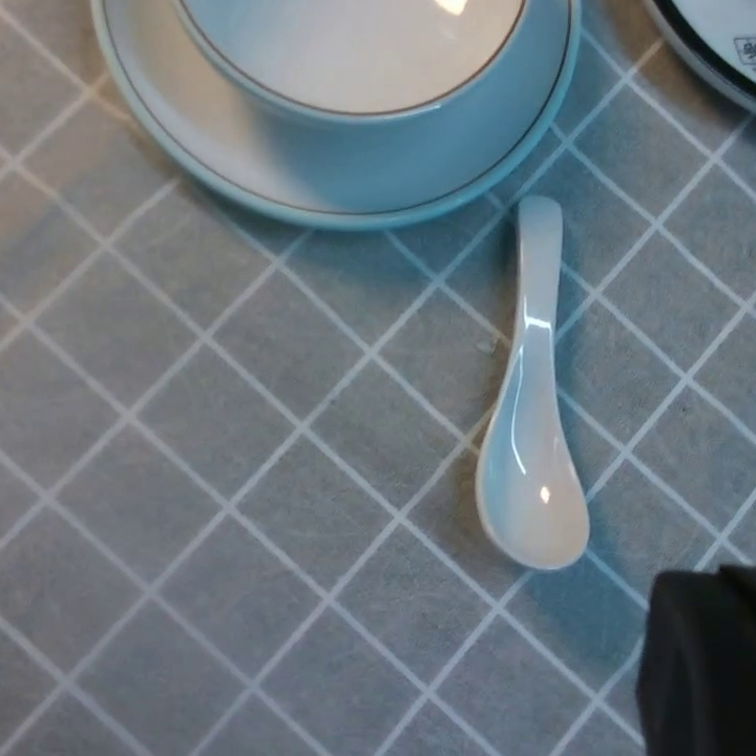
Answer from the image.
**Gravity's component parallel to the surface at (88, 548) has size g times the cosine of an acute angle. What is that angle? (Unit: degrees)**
90

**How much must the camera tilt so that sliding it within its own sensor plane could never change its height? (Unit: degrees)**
14

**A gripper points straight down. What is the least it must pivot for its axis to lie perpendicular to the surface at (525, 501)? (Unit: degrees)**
31

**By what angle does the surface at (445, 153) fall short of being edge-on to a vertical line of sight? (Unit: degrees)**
82

